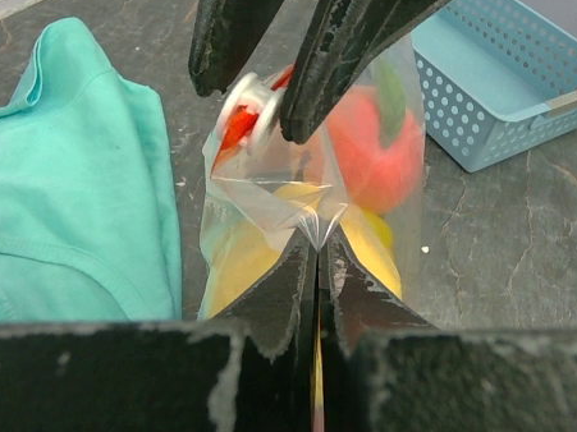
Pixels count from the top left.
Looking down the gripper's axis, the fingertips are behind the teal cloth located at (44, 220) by 12.8cm.
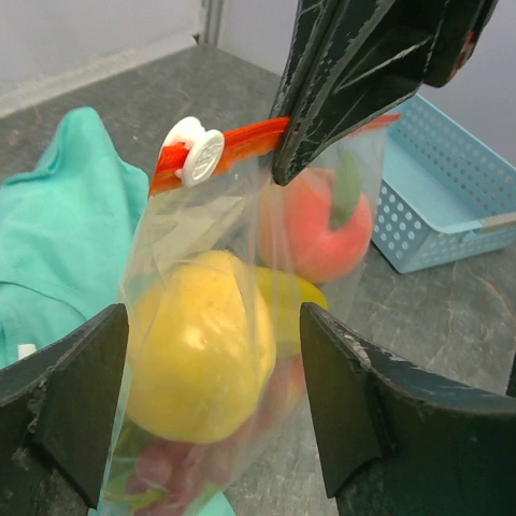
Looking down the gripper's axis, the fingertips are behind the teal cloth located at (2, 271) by 14.8cm.
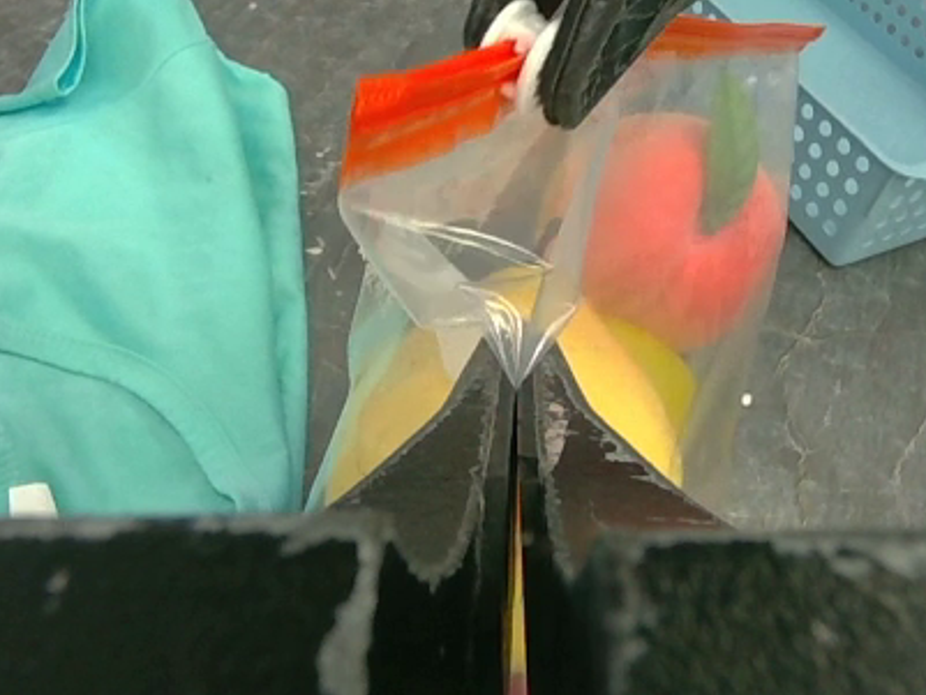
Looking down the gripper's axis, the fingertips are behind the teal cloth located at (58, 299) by 14.3cm.
